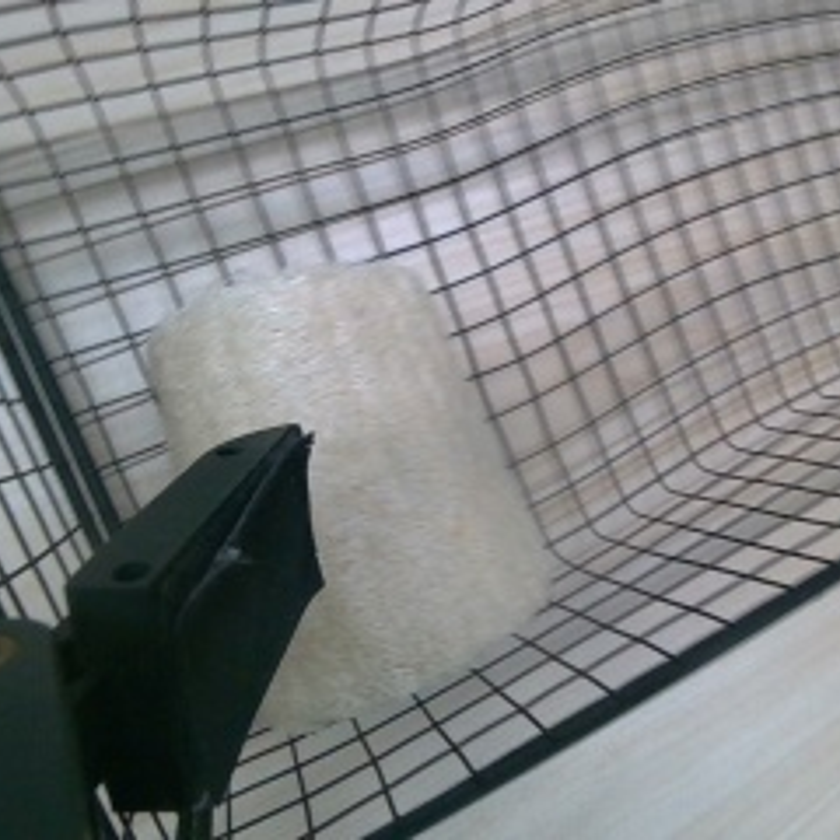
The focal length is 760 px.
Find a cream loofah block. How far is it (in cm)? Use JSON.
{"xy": [309, 348], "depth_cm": 13.2}
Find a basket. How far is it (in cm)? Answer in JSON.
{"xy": [789, 222], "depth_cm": 24.7}
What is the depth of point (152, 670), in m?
0.062
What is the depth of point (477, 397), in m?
0.207
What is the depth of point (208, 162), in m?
0.182
